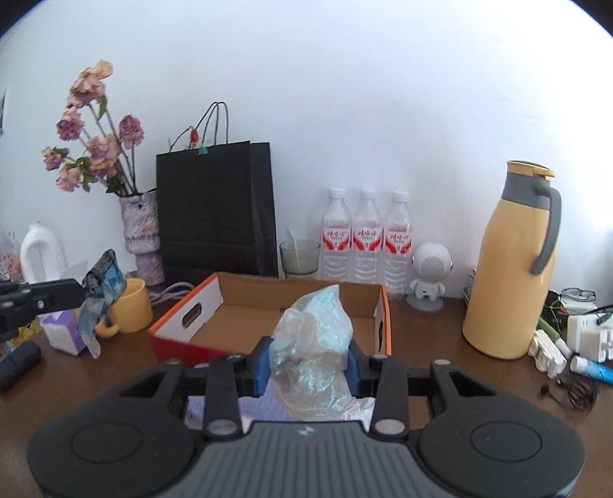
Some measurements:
distant one of the spot at <400, 296>, the yellow mug @ <133, 307> ... spot at <400, 296>
viewer distance to the open cardboard box @ <184, 318> (millimeters) ... 449
additional distance the spot at <258, 172> beyond the brown table @ <440, 344> (millimeters) ... 73
Distance (the yellow mug @ <133, 307>, the spot at <258, 172>) (millimeters) ... 351
